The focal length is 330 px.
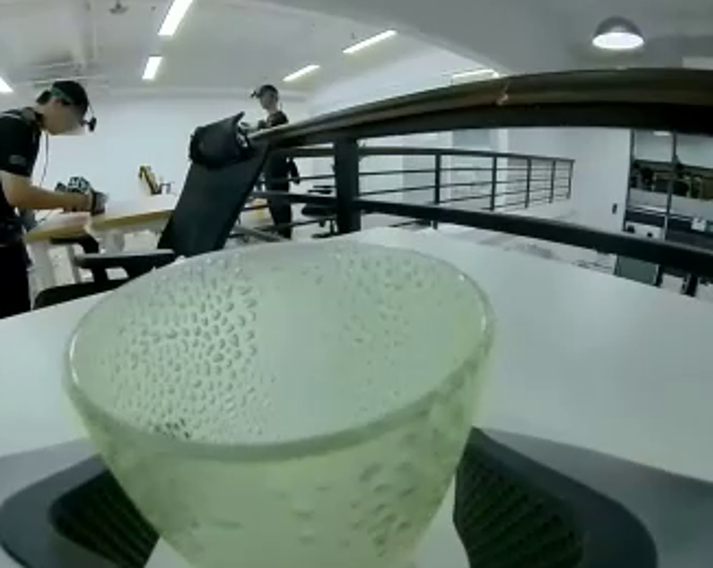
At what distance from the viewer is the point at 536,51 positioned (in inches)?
138.08

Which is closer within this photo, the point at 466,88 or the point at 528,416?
the point at 528,416

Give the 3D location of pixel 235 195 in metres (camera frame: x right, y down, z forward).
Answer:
(-0.377, -0.279, 0.971)

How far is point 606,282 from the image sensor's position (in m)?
0.31

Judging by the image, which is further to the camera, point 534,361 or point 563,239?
point 563,239

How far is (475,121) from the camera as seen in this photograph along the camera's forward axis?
0.52m

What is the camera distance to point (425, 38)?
2711 mm

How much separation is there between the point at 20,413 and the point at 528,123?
656 millimetres

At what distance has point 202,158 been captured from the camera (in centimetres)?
112.1

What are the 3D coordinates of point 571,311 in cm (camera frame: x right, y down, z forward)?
(18.3, 2.4, 26.1)

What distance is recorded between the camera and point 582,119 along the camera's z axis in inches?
15.56

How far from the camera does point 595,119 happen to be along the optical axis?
0.38 m

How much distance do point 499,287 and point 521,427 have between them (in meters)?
0.18

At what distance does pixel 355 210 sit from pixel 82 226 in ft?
3.24

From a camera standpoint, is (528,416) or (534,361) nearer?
(528,416)

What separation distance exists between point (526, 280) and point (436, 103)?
391mm

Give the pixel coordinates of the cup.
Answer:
(281,405)

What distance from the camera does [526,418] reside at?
0.15 metres
